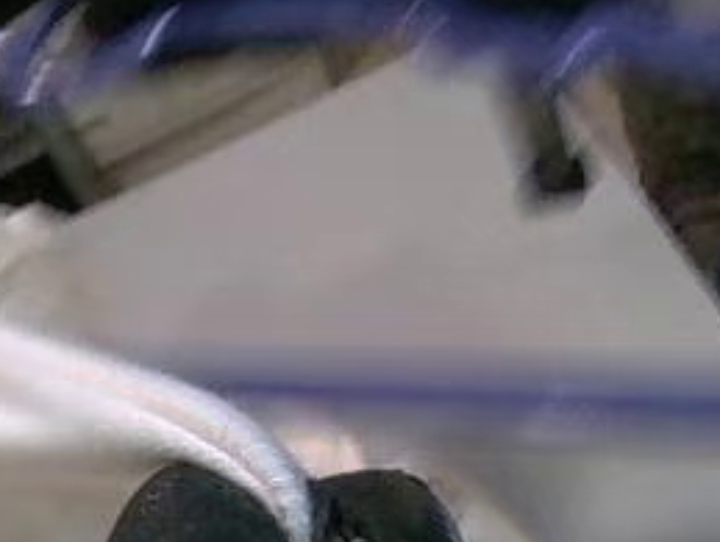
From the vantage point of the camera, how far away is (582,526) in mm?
330

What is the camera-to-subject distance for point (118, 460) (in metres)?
0.09

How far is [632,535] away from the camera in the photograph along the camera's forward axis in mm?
321

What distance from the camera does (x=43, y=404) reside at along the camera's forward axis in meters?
0.10
